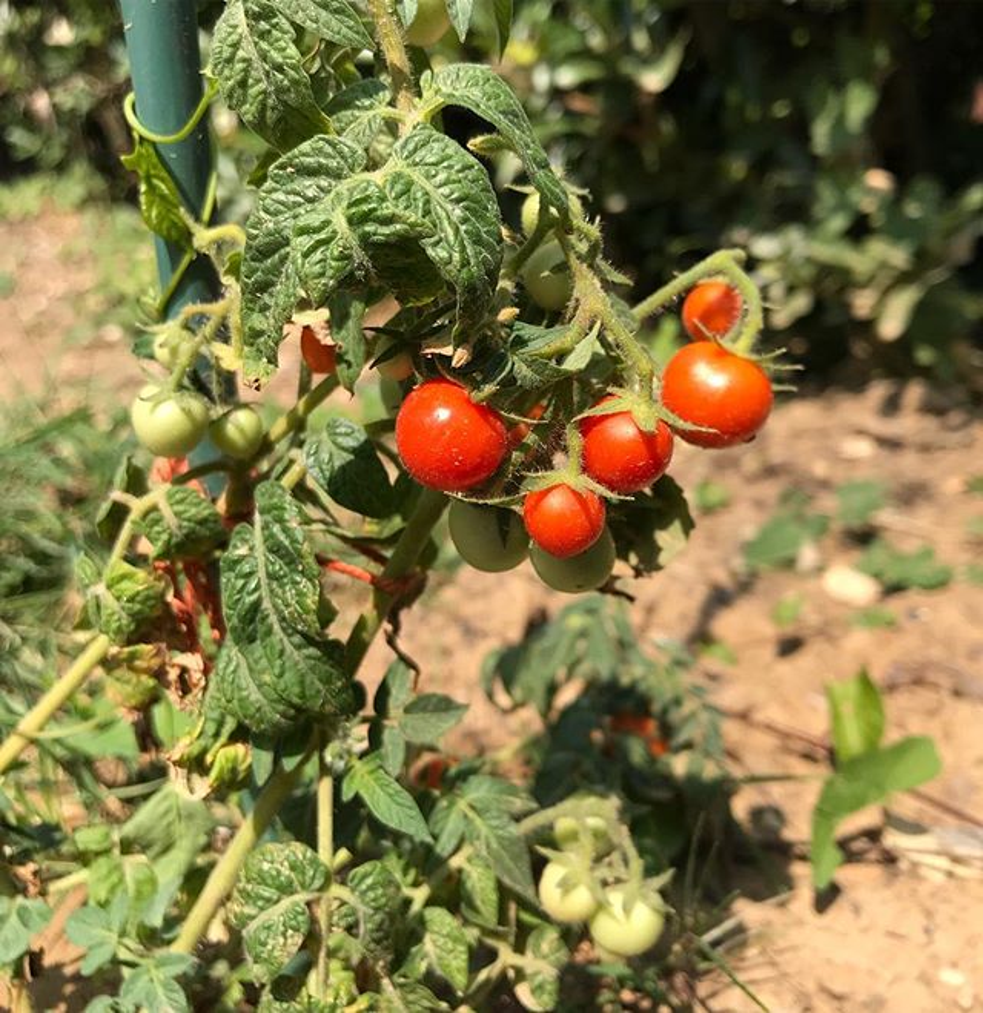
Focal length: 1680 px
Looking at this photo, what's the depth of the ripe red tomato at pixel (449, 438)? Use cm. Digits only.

36.9

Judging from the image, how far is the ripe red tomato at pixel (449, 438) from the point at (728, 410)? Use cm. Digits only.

6.9

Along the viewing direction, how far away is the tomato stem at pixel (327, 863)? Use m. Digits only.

0.426

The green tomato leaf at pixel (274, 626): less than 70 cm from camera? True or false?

true

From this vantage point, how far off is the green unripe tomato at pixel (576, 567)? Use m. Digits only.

0.402

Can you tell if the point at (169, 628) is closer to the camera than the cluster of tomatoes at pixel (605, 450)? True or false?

false

